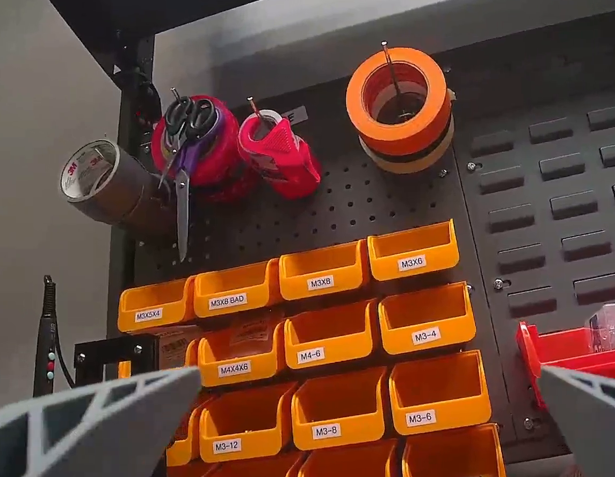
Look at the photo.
the point at <48, 68> depth: 44.8 inches
the point at <22, 99> observed depth: 44.5 inches
Euclidean the point at <404, 138>–the point at <281, 151>: 5.4 inches
closest between the point at <34, 106> and the point at <412, 397>: the point at <412, 397>
